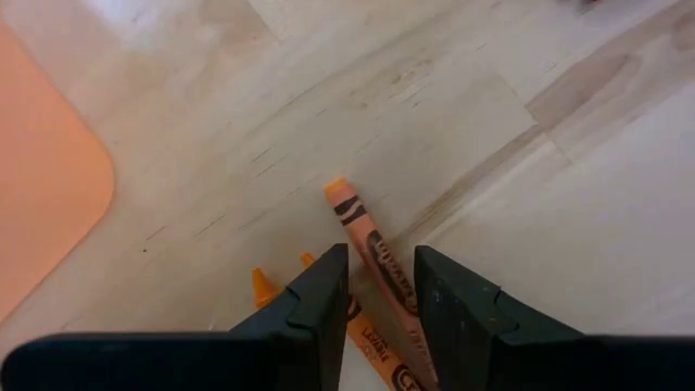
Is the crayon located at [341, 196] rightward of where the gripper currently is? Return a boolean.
false
